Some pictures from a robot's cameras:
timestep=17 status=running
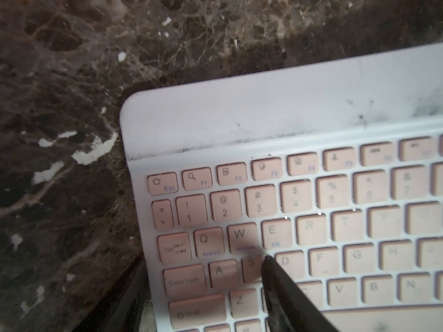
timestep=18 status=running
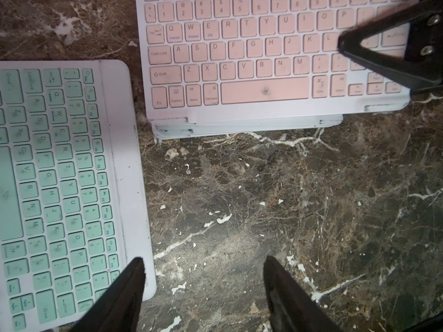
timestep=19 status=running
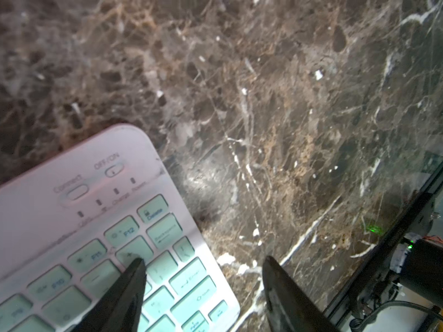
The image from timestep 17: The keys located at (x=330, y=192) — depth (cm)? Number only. 9.7
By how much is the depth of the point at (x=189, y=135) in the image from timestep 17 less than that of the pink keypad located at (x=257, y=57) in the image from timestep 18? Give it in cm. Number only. 9.3
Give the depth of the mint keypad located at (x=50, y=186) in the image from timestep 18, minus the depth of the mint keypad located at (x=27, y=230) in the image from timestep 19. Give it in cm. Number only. 10.4
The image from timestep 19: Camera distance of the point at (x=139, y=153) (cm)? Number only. 8.4
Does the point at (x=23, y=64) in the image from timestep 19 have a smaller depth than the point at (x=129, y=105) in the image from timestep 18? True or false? True.
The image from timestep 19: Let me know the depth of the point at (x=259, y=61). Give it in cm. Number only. 10.9
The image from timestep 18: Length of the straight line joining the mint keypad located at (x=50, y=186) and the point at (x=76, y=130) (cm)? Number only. 5.9
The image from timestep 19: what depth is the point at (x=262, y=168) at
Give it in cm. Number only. 12.8
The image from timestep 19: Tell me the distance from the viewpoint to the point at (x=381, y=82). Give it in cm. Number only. 18.1
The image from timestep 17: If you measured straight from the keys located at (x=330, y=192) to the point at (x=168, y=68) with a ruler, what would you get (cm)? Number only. 9.8
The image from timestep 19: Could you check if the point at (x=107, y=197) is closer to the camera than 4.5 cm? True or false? False.
